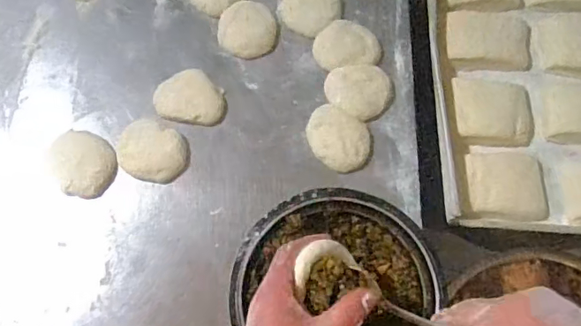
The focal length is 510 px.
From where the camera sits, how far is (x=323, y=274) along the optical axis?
15.74 inches

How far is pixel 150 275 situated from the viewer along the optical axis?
0.552 m

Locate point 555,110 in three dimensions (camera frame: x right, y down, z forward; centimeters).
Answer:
(29.6, -5.8, 58.1)

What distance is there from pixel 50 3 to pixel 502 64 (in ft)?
1.782

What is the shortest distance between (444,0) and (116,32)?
395 millimetres

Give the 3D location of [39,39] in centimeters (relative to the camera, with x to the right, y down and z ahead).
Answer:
(-30.6, -15.1, 60.9)

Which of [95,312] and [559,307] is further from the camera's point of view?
[95,312]

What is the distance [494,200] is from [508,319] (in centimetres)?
25.5

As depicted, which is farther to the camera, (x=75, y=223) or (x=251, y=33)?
(x=251, y=33)

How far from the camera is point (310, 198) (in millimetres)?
487

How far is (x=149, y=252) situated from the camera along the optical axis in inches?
21.89

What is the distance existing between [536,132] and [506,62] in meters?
0.086

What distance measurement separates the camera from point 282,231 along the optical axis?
47.9 cm

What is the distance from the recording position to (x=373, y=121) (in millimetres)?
606

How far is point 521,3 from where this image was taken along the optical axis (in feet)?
2.039

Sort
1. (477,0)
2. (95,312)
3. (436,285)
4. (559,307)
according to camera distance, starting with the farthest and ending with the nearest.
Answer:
(477,0), (95,312), (436,285), (559,307)

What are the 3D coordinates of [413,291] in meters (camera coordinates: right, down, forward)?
(0.116, 0.121, 0.490)

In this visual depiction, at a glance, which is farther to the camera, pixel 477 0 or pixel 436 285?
pixel 477 0

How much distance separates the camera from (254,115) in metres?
0.605

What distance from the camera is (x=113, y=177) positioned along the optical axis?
0.568m

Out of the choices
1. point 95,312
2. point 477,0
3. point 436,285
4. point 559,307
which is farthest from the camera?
point 477,0

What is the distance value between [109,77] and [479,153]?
43.5cm

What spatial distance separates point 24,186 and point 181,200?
0.583ft
